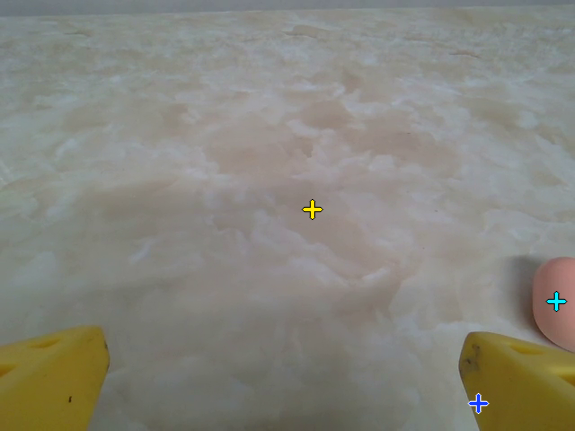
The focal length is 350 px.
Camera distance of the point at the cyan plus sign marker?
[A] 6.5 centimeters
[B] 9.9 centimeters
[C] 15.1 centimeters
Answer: C
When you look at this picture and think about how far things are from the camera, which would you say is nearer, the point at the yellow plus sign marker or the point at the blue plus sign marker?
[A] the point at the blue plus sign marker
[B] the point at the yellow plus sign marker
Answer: A
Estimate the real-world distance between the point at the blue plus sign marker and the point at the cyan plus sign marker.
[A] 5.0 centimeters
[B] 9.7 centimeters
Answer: B
